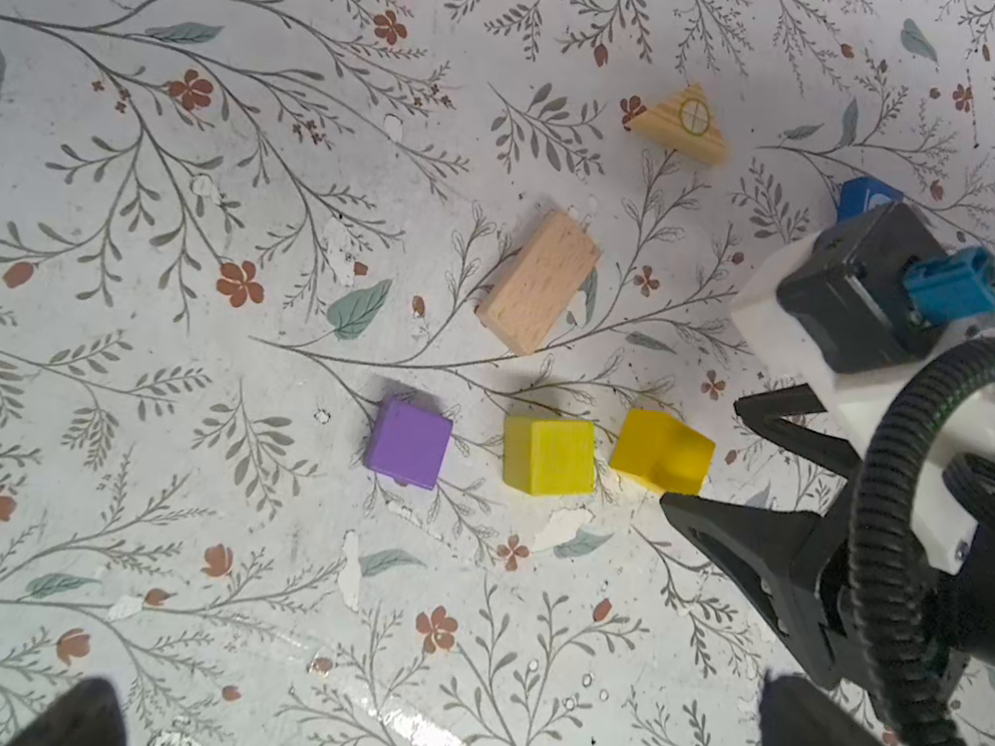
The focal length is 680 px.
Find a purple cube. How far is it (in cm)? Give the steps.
Pixel: (409, 431)
Opposite edges: (373, 432), (444, 454)
Size in the image = sqrt((444 - 373)^2 + (454 - 432)^2) = 74 px
True size: about 3.1 cm
Depth = focal length * true size / size in the image = 680 * 3.1 / 74 = 28.5 cm
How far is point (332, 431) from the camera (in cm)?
29.0
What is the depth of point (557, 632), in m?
0.32
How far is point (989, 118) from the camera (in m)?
0.42
